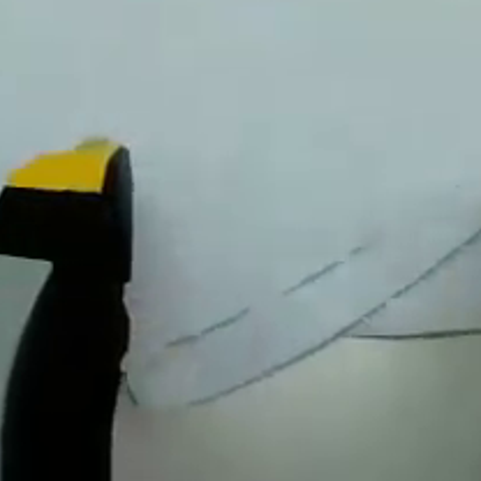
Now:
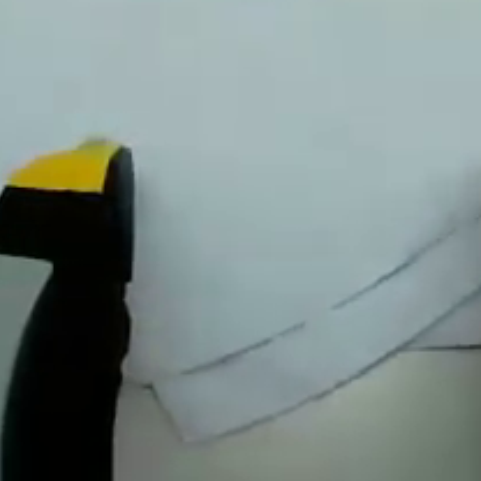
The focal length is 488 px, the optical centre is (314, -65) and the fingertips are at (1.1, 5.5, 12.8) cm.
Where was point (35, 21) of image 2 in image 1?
[19, 29]
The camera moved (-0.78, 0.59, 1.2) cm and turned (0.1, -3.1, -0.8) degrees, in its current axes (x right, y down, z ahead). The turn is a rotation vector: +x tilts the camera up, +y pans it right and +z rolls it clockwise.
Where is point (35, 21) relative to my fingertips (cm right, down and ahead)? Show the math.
In image 1: (19, 29)
Lens distortion: too large to triangulate
Estimated depth: about 17.8 cm
Right of the camera: about -11.6 cm
Down from the camera: about 3.6 cm
From the fingertips = (right, down, depth) - fingertips = (-11.6, 3.6, 17.8) - (1.1, 5.5, 12.8) = (-12.7, -1.9, 5.0) cm
Between the fingers? no
